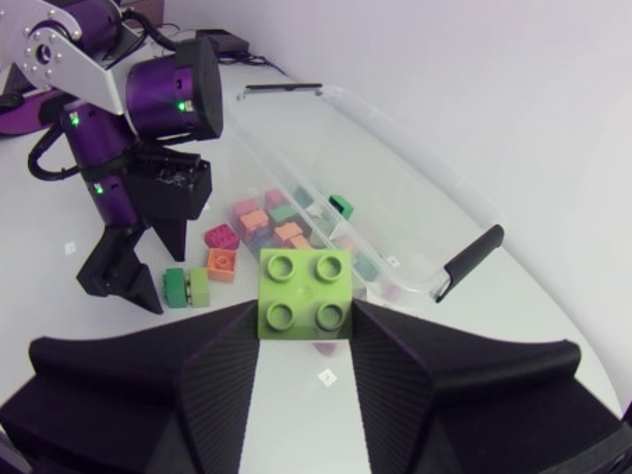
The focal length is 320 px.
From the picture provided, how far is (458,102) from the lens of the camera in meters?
0.551

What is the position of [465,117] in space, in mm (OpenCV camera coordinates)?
(300, -235, 553)

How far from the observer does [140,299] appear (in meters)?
0.240

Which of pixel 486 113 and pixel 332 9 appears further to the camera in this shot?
pixel 332 9

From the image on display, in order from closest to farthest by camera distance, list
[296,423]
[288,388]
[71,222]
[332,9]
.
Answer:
[296,423]
[288,388]
[71,222]
[332,9]

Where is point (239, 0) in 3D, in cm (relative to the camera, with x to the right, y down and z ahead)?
(-29.6, -91.9, 95.9)

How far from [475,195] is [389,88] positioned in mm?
476

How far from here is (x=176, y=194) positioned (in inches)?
7.95

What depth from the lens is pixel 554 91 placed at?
1.291ft

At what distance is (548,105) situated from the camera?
41.3cm

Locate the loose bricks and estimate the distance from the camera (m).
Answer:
(186, 285), 0.324 m

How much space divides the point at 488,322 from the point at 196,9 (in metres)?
1.774

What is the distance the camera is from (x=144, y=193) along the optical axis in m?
0.200

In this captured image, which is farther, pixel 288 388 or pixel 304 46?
pixel 304 46

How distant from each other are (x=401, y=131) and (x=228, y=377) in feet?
1.122

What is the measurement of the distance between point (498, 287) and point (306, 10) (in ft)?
2.839

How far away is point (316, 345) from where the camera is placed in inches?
12.95

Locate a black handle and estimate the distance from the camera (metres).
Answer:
(473, 254), 0.215 metres

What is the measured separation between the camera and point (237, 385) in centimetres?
7.4

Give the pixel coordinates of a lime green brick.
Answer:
[304, 296]
